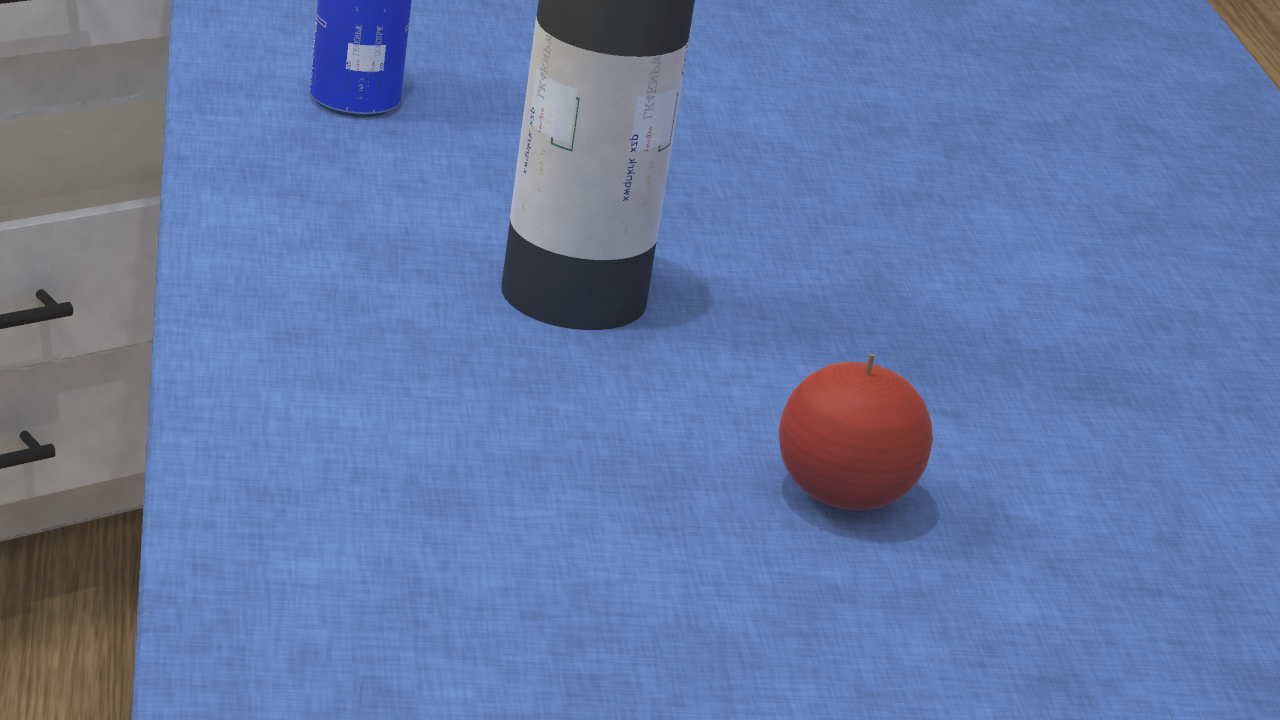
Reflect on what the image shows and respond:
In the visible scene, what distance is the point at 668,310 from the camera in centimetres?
144.1

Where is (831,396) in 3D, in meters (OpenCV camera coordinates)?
(0.087, 0.016, 1.257)

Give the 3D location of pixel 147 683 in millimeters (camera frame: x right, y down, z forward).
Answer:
(-194, 127, 1095)

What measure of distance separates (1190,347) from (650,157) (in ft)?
1.065

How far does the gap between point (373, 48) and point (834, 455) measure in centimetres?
46.0

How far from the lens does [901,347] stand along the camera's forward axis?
144.1 centimetres

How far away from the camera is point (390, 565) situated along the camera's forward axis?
1.193 meters

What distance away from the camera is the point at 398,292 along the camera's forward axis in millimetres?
1416

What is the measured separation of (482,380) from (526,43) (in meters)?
0.440

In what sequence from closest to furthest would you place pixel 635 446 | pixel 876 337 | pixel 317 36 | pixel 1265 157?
pixel 635 446 → pixel 876 337 → pixel 317 36 → pixel 1265 157

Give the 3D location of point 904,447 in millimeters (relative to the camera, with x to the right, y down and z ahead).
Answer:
(119, 39, 1255)

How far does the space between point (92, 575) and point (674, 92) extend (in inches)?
47.30

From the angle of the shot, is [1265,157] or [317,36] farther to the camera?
[1265,157]

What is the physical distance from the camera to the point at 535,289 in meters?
1.405

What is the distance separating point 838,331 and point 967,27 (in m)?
0.486

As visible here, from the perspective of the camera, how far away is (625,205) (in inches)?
54.33

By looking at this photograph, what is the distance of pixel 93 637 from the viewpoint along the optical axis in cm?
233.7

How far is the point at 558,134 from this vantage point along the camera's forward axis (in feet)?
4.474

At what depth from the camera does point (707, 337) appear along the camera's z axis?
142.0 centimetres

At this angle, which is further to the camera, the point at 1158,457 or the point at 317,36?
the point at 317,36

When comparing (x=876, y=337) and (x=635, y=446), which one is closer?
(x=635, y=446)

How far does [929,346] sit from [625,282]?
0.166 meters

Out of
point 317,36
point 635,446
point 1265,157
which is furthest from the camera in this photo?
point 1265,157
